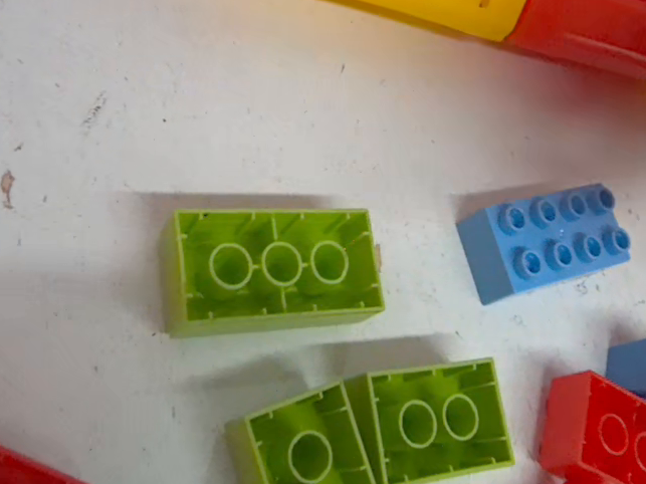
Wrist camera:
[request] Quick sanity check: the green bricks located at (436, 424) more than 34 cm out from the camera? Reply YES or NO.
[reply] NO.
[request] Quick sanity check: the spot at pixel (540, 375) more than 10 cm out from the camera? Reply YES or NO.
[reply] YES.
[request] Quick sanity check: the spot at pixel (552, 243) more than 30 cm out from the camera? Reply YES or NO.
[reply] NO.
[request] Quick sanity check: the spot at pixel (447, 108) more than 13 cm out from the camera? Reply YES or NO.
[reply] YES.
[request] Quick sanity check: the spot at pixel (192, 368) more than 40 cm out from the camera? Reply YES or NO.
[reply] NO.
